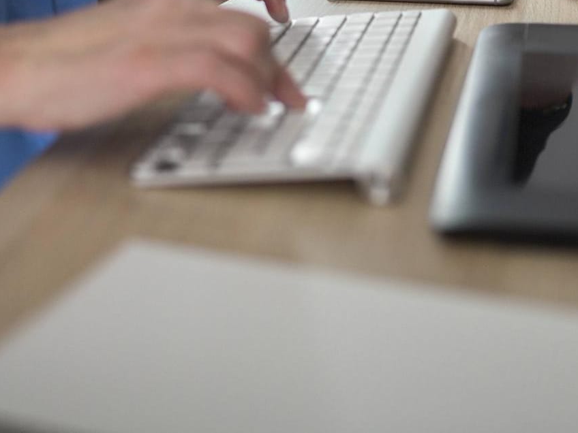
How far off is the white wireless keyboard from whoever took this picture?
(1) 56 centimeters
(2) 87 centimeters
2

